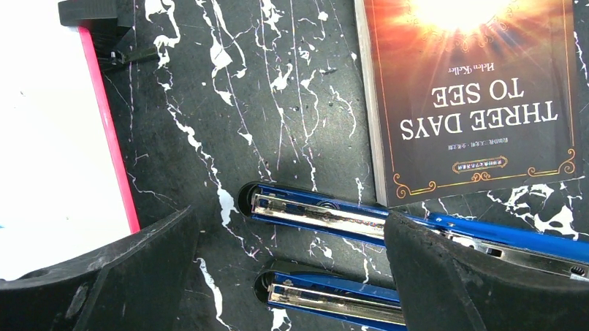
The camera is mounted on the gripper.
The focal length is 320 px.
[INFO] fingertip-to-book at (470, 74) lateral offset: Right by 12.3 cm
[INFO] the book at (470, 74) camera depth: 21.4 cm
